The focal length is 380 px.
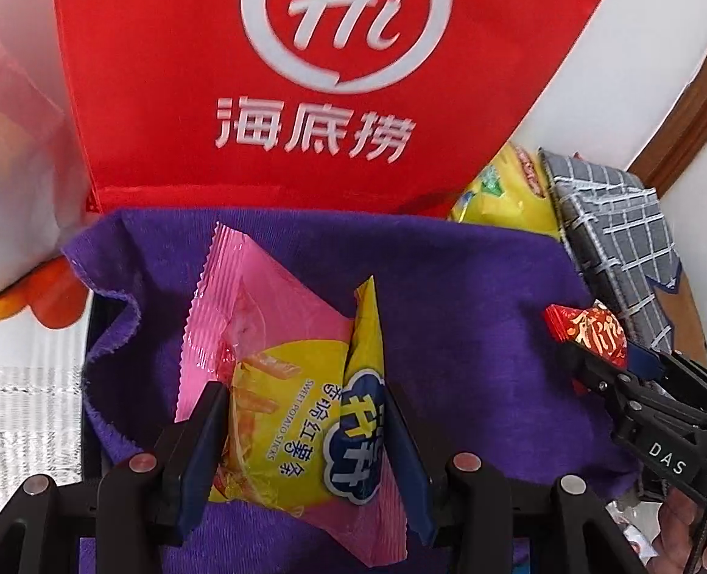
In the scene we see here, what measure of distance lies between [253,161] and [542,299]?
234 mm

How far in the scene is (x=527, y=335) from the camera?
25.4cm

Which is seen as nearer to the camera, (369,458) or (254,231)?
(369,458)

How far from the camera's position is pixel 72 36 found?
8.5 centimetres

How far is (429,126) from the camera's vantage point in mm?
175

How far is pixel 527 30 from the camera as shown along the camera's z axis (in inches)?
5.09

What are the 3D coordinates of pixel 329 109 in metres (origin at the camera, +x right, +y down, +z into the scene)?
(-0.009, -0.080, 0.155)

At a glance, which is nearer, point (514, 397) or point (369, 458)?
point (369, 458)

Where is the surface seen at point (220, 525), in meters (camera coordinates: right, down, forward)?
(-0.056, 0.107, 0.135)

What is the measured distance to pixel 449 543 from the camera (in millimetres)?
63

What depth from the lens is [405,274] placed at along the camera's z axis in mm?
244

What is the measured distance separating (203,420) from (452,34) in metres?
0.170

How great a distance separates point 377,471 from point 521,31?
18.6cm

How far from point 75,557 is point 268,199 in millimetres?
182

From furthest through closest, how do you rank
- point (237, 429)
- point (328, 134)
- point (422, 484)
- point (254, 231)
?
point (254, 231) → point (328, 134) → point (237, 429) → point (422, 484)

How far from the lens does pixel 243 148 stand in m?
0.163

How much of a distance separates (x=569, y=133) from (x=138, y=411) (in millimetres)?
493

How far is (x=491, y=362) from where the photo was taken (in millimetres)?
233

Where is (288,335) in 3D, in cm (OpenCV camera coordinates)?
(-2.0, 1.5, 11.2)

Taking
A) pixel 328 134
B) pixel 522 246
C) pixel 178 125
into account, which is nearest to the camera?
pixel 178 125

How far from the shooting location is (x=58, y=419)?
0.134m

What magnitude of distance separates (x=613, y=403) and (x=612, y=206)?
0.289 m

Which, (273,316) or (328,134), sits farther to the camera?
(328,134)
